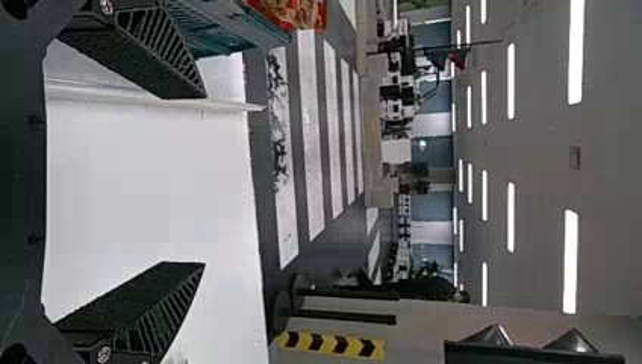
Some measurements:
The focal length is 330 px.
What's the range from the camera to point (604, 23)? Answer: 291.5 centimetres.
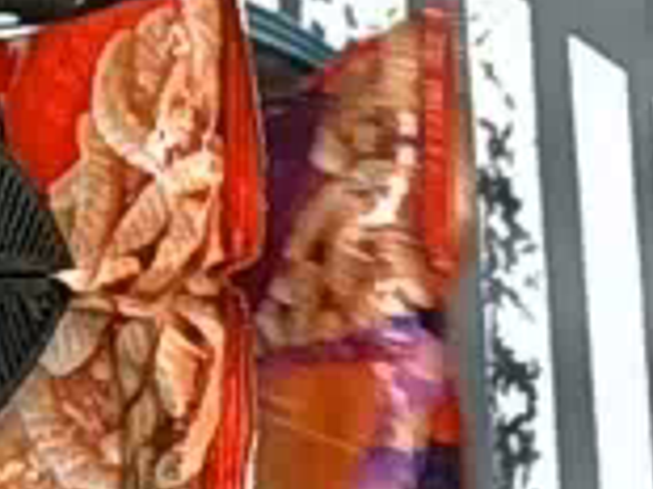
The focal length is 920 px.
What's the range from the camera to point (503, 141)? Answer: 254.8 centimetres.
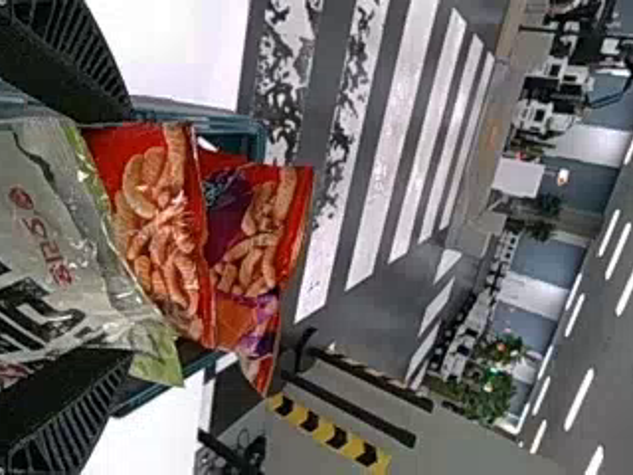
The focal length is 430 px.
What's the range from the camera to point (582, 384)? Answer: 782.7 centimetres.
